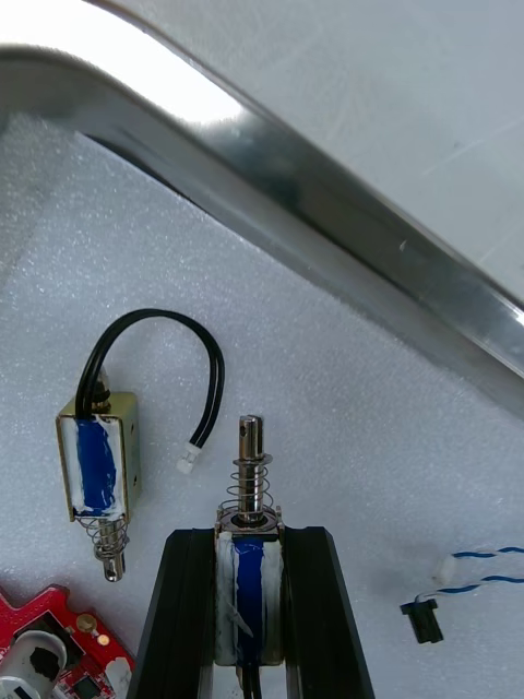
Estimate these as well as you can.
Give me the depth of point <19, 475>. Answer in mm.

I'd estimate 117 mm.

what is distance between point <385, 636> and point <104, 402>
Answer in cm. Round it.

Best guess: 12 cm.

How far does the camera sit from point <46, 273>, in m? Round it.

Estimated at 0.10 m.

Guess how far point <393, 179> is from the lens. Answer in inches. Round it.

4 in, roughly.

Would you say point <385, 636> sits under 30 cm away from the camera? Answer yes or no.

yes

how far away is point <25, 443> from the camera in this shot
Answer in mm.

115 mm, roughly.

